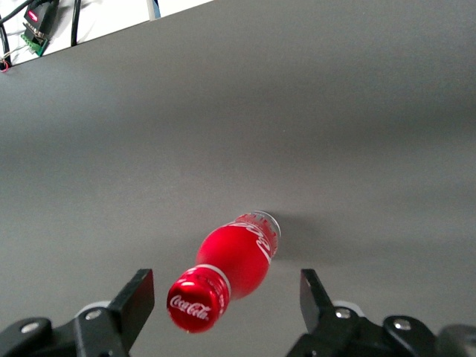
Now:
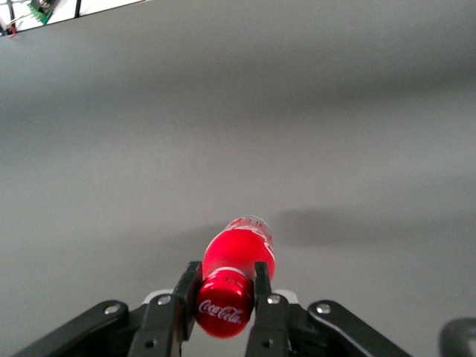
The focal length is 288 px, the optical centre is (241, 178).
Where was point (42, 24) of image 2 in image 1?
[37, 56]
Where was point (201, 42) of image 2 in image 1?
[214, 65]
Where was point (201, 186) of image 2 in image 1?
hidden
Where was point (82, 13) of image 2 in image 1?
[79, 40]
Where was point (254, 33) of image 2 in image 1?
[281, 51]
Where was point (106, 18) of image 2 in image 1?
[105, 44]
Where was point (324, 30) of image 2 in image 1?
[374, 42]
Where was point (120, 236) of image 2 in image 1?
hidden
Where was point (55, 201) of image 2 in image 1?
[43, 259]
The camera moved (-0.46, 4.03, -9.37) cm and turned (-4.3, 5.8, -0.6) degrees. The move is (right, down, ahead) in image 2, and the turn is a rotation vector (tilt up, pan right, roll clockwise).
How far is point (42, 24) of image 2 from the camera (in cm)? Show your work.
Same point in image 1: (37, 56)
Lens distortion: small
With the camera's turn undone = (37, 56) rotated by (4.3, -5.8, 0.6) degrees = (-18, 15)
Disparity in x = -18 - 42 = -60 px
Pixels from centre = -18 - 241 = -259 px
Depth = (focal length * move right - pixels from centre * move ahead) / disparity = (288 * (-0.46) - (-259) * (-9.37)) / (-60) = (-132.48 - 2426.83) / (-60) = -2559.31 / (-60) = 42.7 cm
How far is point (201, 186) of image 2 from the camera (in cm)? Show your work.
Same point in image 1: hidden, so can't triangulate
Depth by eye: about 41.4 cm
